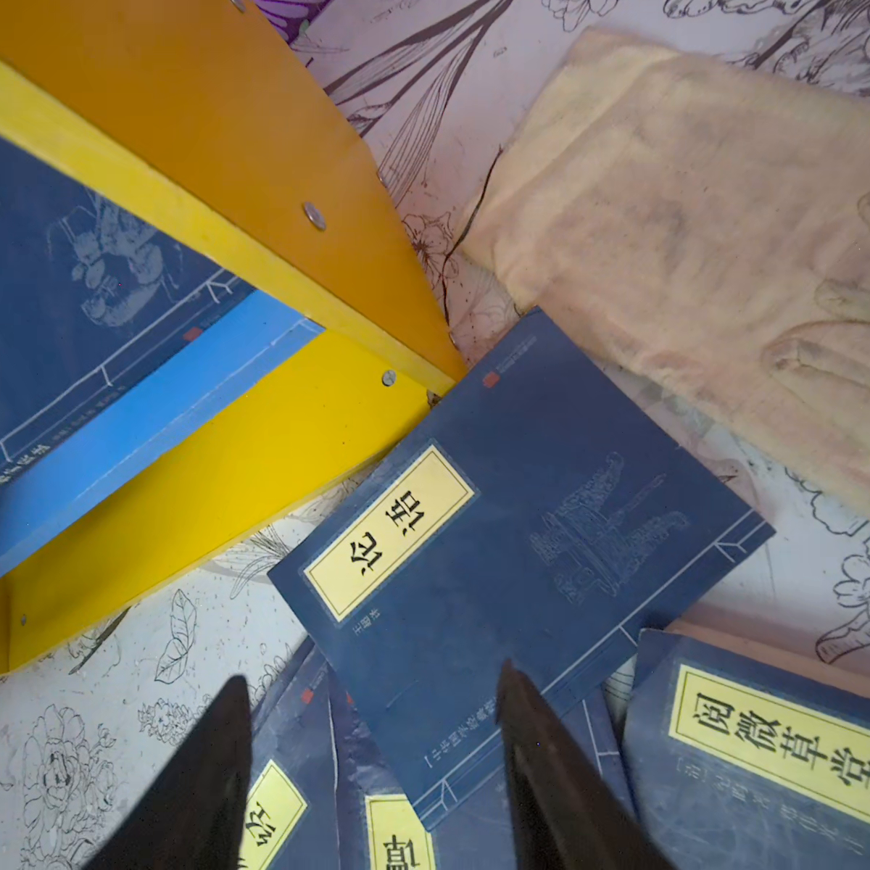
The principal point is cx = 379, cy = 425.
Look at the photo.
Determine the 3D coordinates of the yellow label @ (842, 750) in the camera frame, defined as x right, y down, z forward, and express them in centimeters.
16.1, 10.5, 16.7
Find the beige fabric glove in the camera frame (x right, y down, z forward) and report its coordinates in centimeters.
18.3, -6.6, 20.2
Could you estimate the x, y, z coordinates of the navy book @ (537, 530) relative to the camera? I'd like them in centimeters, and the axes are x right, y down, z forward.
7.5, 4.6, 22.3
